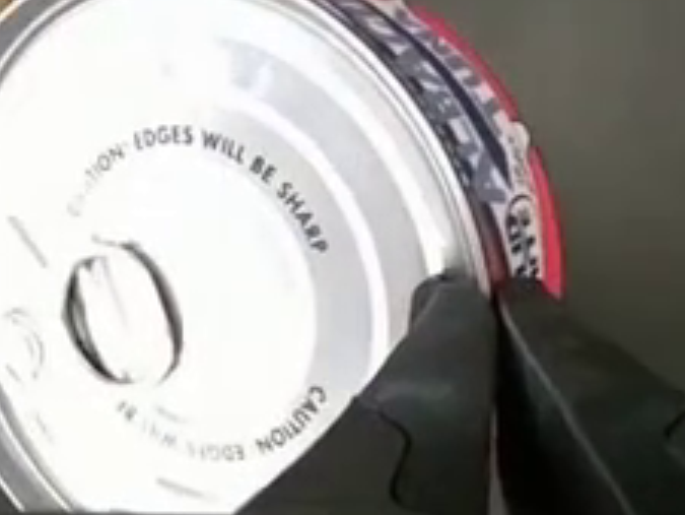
Compute the depth of the spot at (199, 431) in camera coordinates. Answer in inches. ~5.1 inches.
At what distance from the camera does the spot at (467, 327) appear, in inches? ~3.7 inches.
Q: distance between the spot at (199, 431) and the spot at (25, 220), in inches? ~1.5 inches.
